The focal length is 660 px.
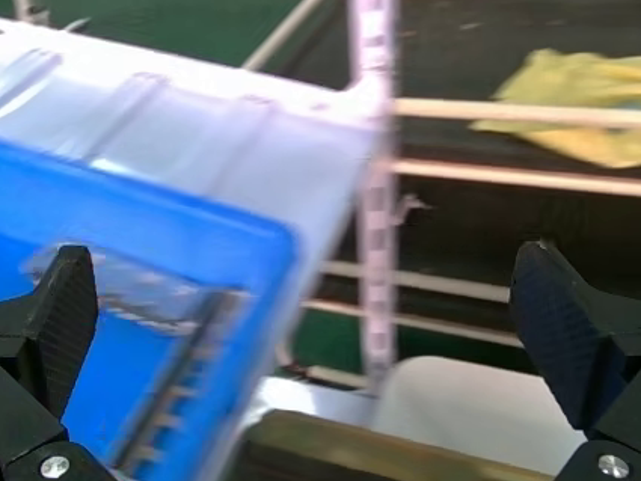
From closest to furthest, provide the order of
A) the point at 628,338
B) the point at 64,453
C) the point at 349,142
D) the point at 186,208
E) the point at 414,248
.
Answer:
1. the point at 64,453
2. the point at 628,338
3. the point at 186,208
4. the point at 349,142
5. the point at 414,248

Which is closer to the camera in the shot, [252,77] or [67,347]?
[67,347]

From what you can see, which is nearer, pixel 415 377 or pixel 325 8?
pixel 415 377

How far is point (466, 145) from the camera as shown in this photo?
41.74 inches

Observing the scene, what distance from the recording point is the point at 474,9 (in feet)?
4.81

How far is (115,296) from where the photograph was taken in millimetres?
388

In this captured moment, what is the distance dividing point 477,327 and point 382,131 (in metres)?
0.83

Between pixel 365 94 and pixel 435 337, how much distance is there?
3.095 ft

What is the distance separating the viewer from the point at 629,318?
0.420 feet

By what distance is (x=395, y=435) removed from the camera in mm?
660

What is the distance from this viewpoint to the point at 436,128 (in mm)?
1096

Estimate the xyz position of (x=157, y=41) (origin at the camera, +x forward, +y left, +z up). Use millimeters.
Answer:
(3428, 874, 1065)

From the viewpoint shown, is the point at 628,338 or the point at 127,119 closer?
the point at 628,338

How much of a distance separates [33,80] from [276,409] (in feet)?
1.30

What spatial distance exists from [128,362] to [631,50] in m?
1.16

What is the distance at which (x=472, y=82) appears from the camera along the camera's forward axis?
1.18 metres

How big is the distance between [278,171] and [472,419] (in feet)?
1.10

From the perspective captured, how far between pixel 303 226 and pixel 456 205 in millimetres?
1091

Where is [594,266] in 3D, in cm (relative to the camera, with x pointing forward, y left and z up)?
(132.2, -52.9, -4.9)

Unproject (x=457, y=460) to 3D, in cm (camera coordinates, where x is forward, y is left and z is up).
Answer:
(60.1, -12.1, -19.7)

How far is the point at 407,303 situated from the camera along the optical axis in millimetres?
1360

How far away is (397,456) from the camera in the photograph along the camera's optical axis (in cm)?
60.6

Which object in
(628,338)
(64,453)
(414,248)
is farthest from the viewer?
(414,248)
